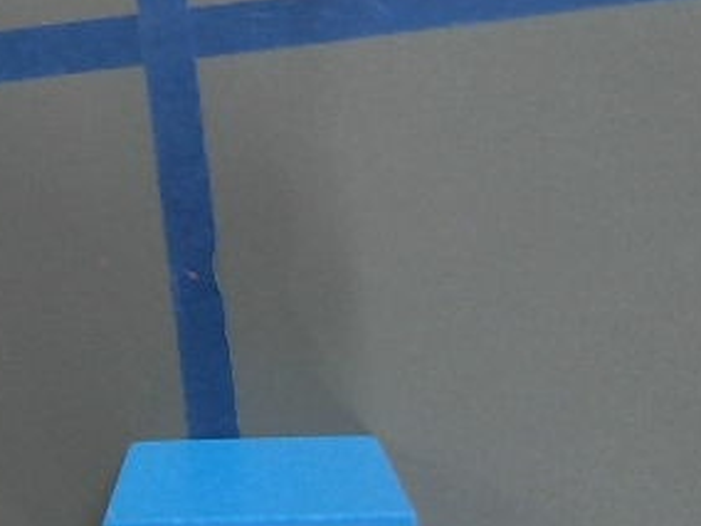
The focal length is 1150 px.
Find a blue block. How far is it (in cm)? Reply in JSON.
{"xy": [339, 492], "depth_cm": 18.4}
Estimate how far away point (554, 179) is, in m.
0.22
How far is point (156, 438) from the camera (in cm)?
22.5
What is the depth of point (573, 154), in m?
0.22
